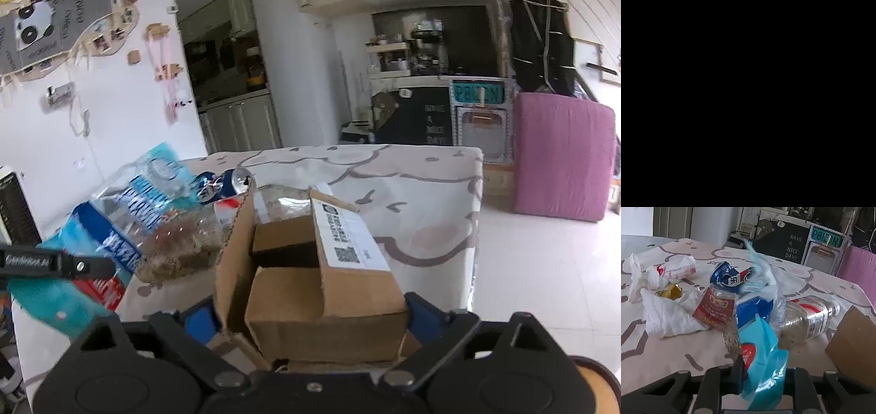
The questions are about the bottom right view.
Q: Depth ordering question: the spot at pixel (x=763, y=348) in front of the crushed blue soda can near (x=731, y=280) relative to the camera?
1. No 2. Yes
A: 2
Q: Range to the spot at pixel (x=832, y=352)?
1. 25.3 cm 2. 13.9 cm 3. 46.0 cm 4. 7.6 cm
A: 1
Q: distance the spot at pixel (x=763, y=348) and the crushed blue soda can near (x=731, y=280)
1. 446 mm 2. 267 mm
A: 2
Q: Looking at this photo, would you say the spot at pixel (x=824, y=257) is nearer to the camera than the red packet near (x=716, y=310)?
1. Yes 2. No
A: 2
